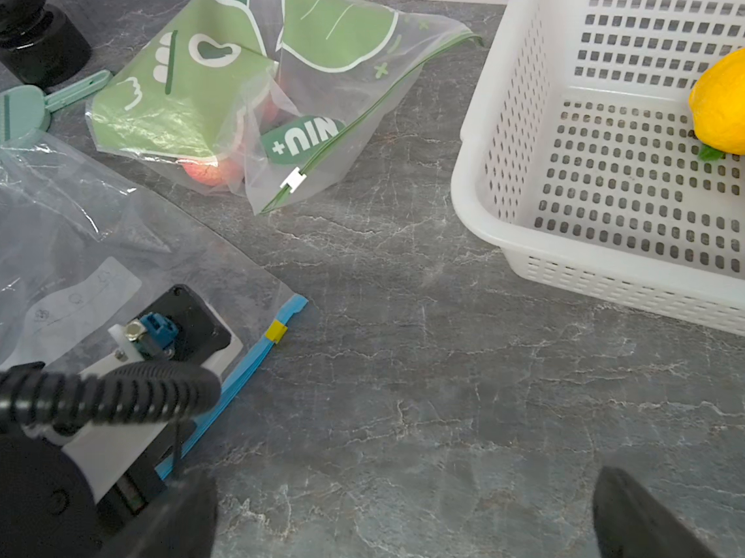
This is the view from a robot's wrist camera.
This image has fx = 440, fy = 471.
Query: What lateral offset do the fingertips have to make up to be aligned with the blue zipper strip (cm)?
Result: To line the gripper up with the blue zipper strip, it needs to move 10.8 centimetres to the left.
Query: Would the hand remain short of the blue zipper strip following a 40 centimetres forward move along its axis?
Result: no
